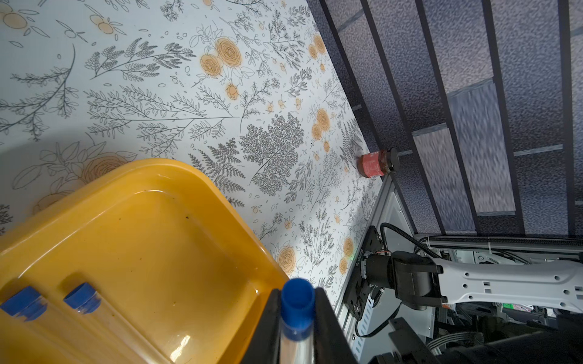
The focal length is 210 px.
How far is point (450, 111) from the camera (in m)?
0.483
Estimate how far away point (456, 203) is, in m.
0.606
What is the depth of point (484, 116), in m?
0.456
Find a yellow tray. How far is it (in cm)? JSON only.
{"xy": [148, 235], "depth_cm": 20.1}
